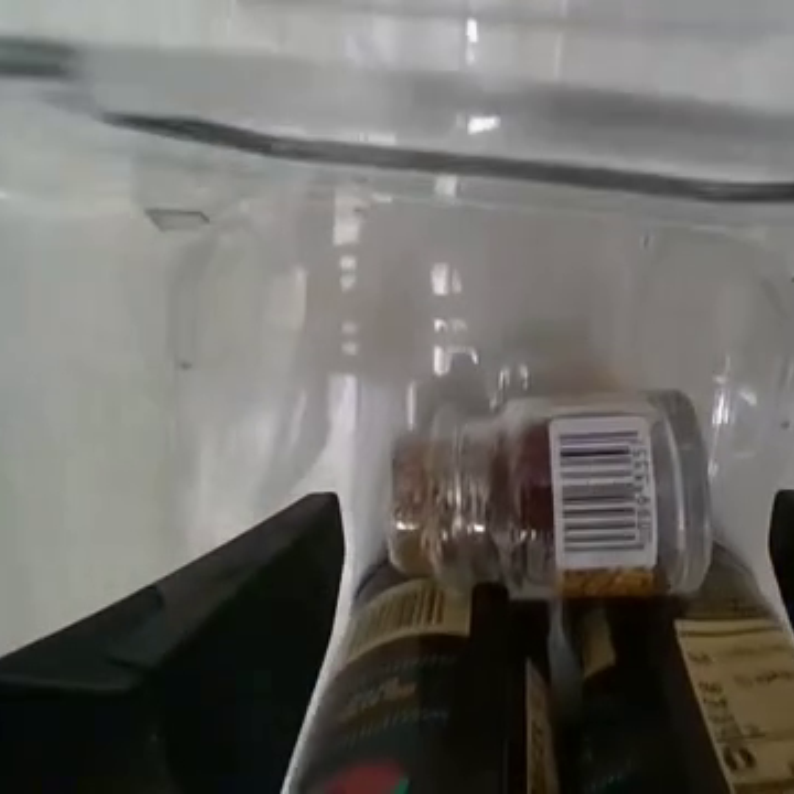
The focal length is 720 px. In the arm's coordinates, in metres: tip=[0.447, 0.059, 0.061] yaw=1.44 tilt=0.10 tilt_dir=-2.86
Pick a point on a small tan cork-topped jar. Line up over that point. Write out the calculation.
Small tan cork-topped jar: pixel (550, 495)
Going straight down, the gripper lands at: (558, 458)
Offset right in the picture ≈ -0.002 m
Offset up in the picture ≈ -0.006 m
Picture right, in the arm's axes = (cos(yaw), sin(yaw)) = (cos(1.44), sin(1.44)) = (0.130, 0.991)
Picture up, in the arm's axes = (-sin(yaw), cos(yaw)) = (-0.991, 0.130)
Move = offset right × picture right + offset up × picture up = -0.002 × (0.130, 0.991) + (-0.006) × (-0.991, 0.130) = (0.006, -0.003) m
New position = tip + move = (0.447, 0.059) + (0.006, -0.003) = (0.453, 0.056) m
Distance to move = √(0.006² + (-0.003)²) = 0.007 m
Lined up to begin with (within 0.02 m)? 0.007 < 0.02, so yes
